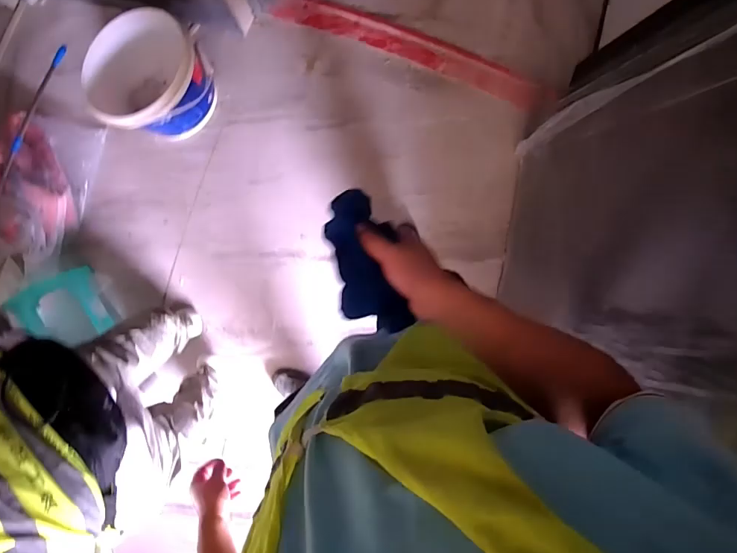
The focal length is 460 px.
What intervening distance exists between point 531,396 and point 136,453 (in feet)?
2.98

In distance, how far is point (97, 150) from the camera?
1222mm

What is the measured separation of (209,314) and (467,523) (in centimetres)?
120.3

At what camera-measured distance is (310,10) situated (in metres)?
1.19

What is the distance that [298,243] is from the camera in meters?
1.28

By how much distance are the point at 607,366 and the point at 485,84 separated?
102.1 centimetres

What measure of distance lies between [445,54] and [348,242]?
1.00 metres

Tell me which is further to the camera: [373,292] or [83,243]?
[83,243]

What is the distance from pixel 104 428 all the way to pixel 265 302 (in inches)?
31.11

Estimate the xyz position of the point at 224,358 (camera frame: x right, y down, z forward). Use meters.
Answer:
(-0.435, 0.250, 1.326)

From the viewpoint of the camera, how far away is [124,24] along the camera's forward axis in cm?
87.4

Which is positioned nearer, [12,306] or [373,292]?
[373,292]

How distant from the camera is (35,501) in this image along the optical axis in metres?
0.40

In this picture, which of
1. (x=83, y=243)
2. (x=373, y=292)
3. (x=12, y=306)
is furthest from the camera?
(x=83, y=243)

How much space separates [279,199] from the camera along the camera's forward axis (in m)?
1.27

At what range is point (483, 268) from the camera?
4.452 ft

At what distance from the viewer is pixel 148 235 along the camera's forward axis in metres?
1.26

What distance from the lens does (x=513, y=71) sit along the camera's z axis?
1234 mm

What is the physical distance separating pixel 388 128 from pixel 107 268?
0.97 meters

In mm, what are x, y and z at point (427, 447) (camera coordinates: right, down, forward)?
(39, 115, 292)

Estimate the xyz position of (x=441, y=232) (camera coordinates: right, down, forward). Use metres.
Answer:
(0.214, -0.128, 1.334)

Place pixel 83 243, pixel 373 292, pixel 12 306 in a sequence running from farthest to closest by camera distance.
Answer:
pixel 83 243, pixel 12 306, pixel 373 292
